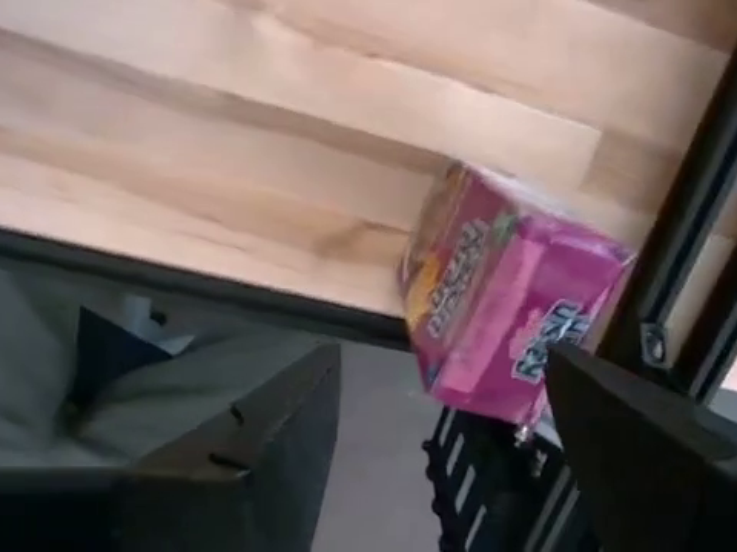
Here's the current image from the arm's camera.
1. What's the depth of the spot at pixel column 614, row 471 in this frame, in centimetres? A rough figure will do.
Its depth is about 8 cm.
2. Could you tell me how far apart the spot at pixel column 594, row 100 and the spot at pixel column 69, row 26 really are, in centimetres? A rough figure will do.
About 25 cm apart.
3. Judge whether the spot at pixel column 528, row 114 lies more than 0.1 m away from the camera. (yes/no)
yes
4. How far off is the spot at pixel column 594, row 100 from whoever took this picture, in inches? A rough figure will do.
10 in or so.
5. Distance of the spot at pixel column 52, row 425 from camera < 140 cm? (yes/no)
yes
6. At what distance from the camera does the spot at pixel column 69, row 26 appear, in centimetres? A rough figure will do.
Looks like 23 cm.
